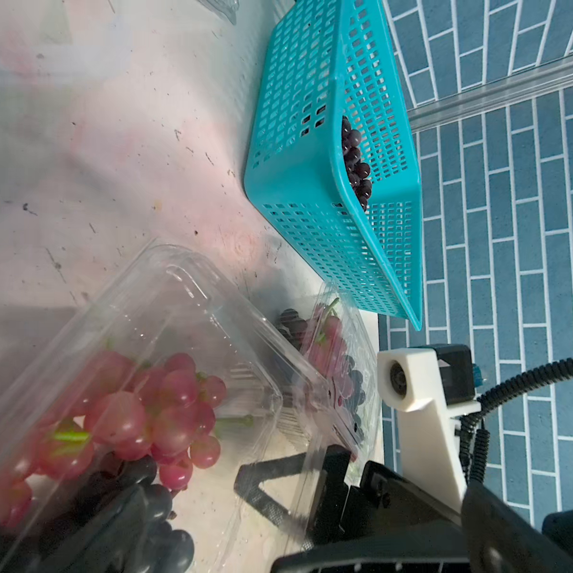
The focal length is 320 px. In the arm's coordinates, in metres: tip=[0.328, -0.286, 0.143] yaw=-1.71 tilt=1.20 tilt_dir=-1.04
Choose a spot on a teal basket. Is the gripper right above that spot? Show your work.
Teal basket: at (331, 68)
Going straight down, the gripper lands at: (62, 439)
Error right in the image ≈ 0.087 m
Error up in the image ≈ 0.213 m
Image right, in the arm's axes = (cos(yaw), sin(yaw)) = (cos(-1.71), sin(-1.71)) = (-0.139, -0.990)
Image up, in the arm's axes = (-sin(yaw), cos(yaw)) = (0.990, -0.139)
Move = error right * image right + error up * image up = 0.087 * (-0.139, -0.990) + 0.213 * (0.990, -0.139) = (0.199, -0.116) m
New position = tip + move = (0.328, -0.286) + (0.199, -0.116) = (0.527, -0.402) m
Length of the move = sqrt(0.199^2 + (-0.116)^2) = 0.230 m
Lined up (within 0.02 m)? 0.230 >= 0.02, so no
